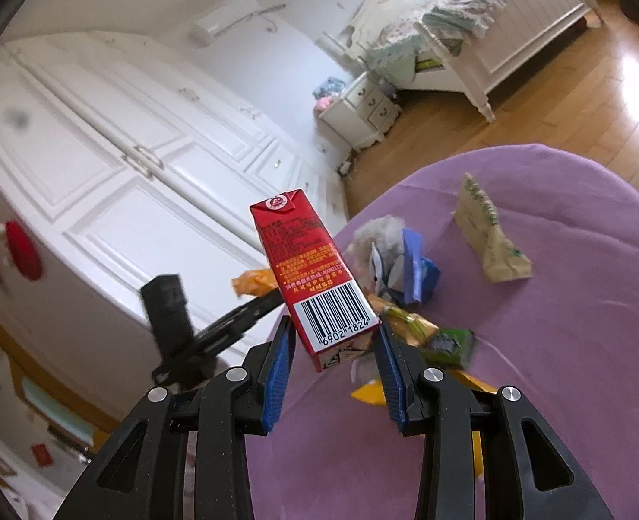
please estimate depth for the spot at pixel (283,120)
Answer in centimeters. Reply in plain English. Looks like 218.8 centimetres.
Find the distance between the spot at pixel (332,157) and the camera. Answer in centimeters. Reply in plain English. About 244.0 centimetres from the camera.
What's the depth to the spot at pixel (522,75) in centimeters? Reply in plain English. Its depth is about 103.1 centimetres.
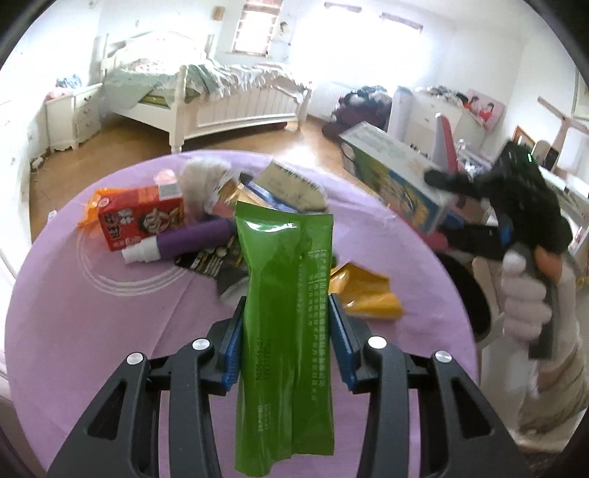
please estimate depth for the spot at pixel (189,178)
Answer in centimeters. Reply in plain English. Looks like 20.9 centimetres.
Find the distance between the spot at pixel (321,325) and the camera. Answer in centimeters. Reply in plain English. About 10.1 centimetres from the camera.
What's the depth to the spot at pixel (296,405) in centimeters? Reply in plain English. Its depth is about 8.1 centimetres.
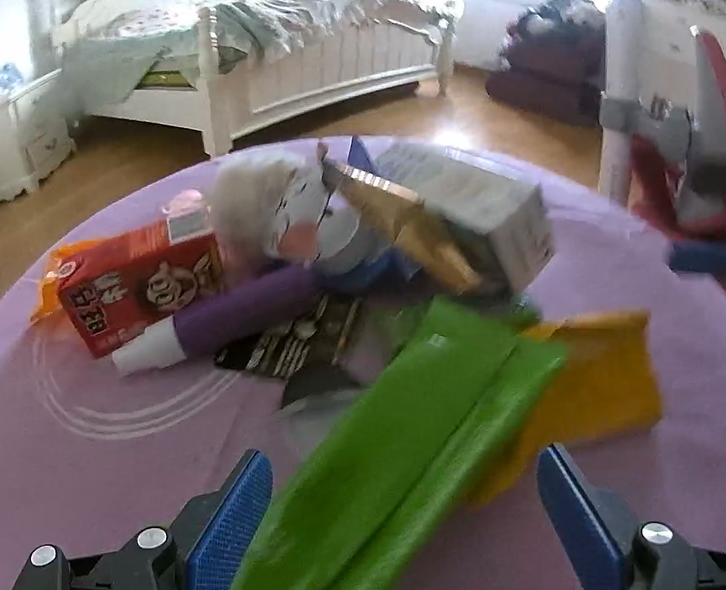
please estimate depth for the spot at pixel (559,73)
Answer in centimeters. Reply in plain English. Looks like 219.3 centimetres.
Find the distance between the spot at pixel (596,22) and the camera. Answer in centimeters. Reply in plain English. About 190.3 centimetres from the camera.
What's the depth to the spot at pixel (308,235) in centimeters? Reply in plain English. Its depth is about 19.7 centimetres.
